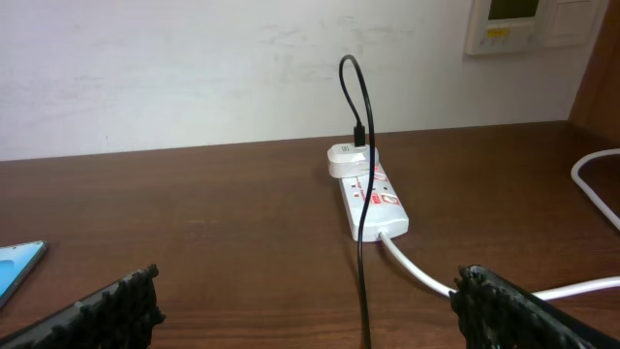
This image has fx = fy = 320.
**Question:** Check which of the point at [247, 308] and the point at [542, 115] is farther from the camera.
**Answer:** Farther: the point at [542, 115]

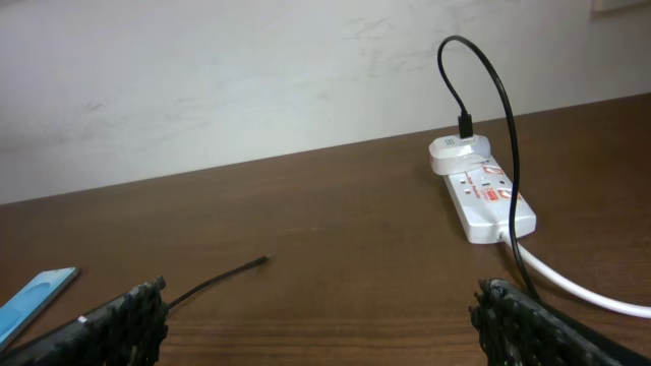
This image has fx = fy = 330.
**Question:** Check which of the point at [376, 183] and the point at [472, 205] is farther from the camera.
**Answer:** Farther: the point at [376, 183]

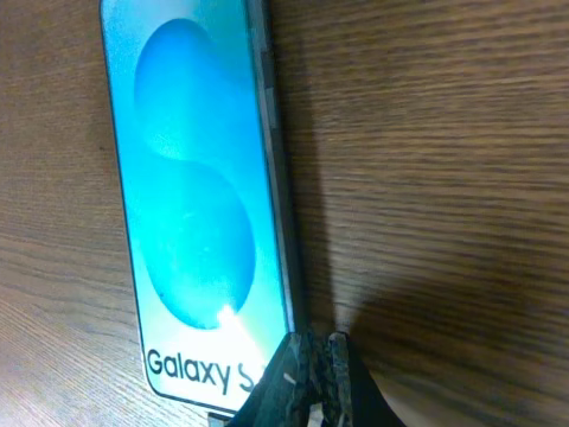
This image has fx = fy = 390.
**Question:** Check which of the point at [511, 210] and the point at [237, 240] is farther from the camera.
**Answer:** Farther: the point at [237, 240]

